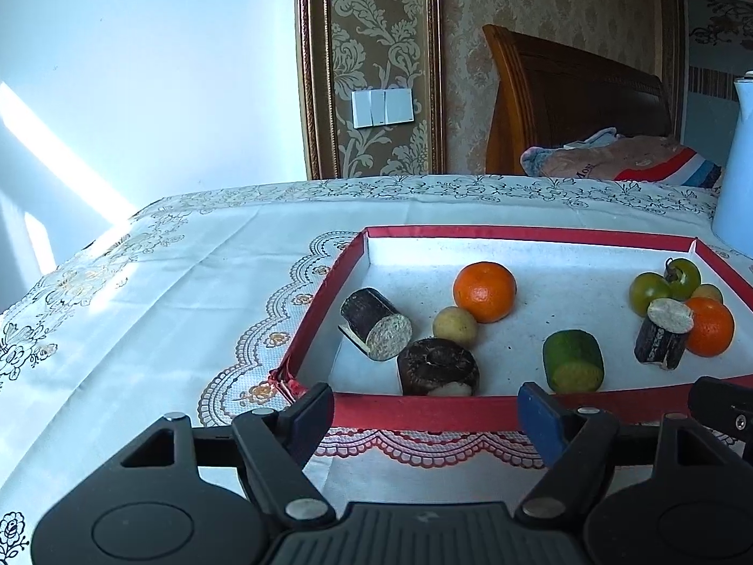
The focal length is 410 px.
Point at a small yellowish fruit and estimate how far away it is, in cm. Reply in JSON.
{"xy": [454, 327], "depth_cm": 23.4}
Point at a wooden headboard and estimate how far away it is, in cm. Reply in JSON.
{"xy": [577, 107], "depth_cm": 133.6}
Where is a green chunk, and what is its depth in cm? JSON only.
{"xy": [572, 361], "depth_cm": 18.7}
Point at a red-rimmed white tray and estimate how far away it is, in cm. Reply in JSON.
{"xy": [323, 307], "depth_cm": 24.9}
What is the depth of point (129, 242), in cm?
44.5
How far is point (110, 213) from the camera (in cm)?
64.0
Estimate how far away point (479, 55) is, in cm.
109.6
